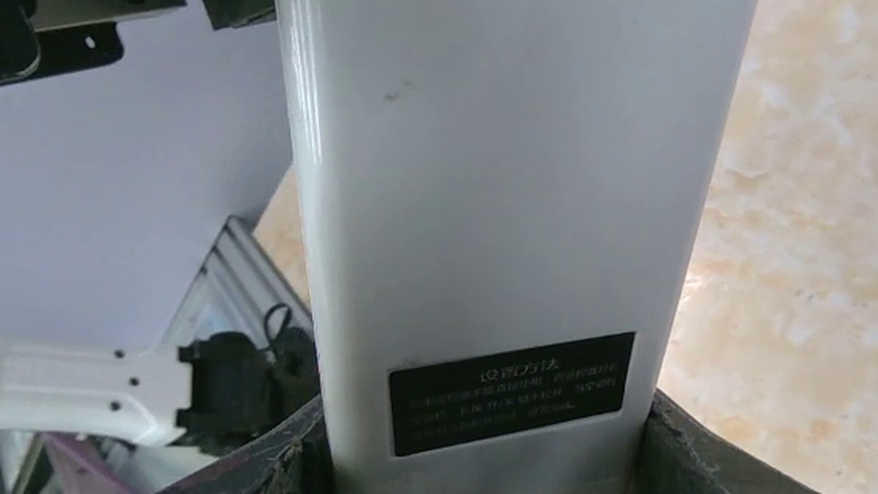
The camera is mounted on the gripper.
Input: What's the overall length of the black label at pixel (512,393)? Use cm. Number only.
Output: 4
